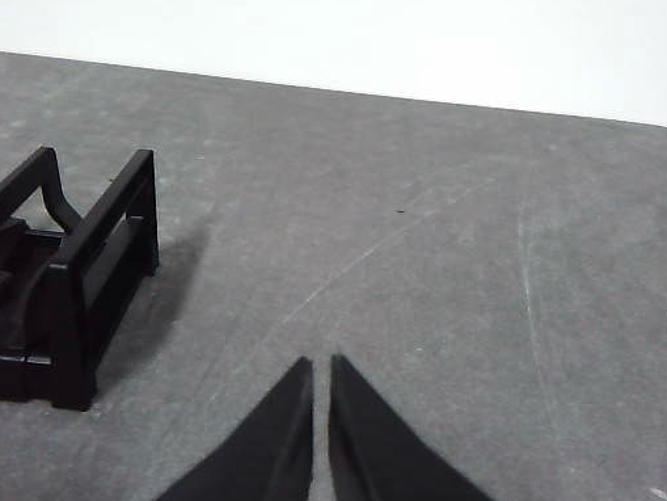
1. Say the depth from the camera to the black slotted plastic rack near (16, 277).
32.5 cm
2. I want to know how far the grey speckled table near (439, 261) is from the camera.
40.9 cm
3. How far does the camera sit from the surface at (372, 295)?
36.7 cm
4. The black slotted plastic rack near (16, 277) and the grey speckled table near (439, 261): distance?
26.2 cm
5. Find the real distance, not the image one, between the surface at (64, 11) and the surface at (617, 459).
68.8 cm
